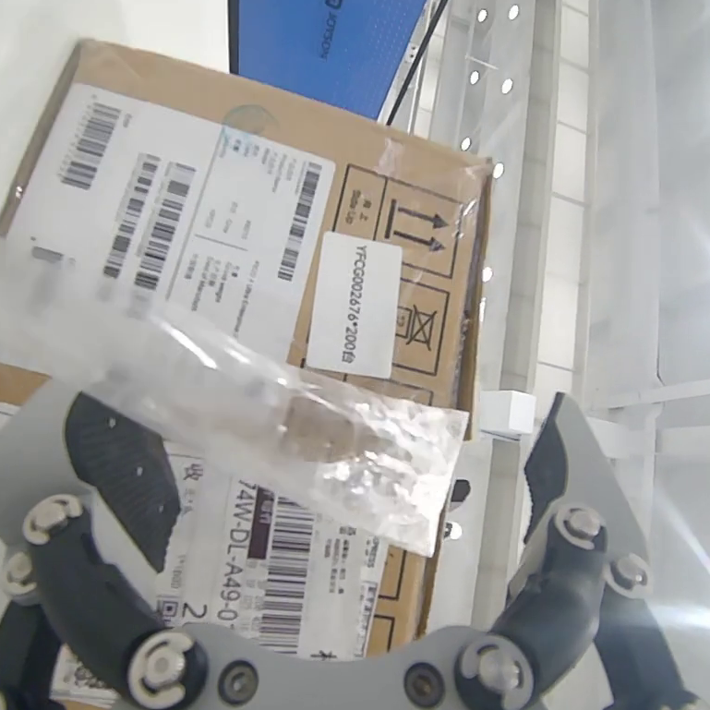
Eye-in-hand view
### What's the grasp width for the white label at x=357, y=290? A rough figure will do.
30mm

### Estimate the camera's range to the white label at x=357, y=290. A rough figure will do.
156mm

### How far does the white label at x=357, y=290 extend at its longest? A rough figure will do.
50mm

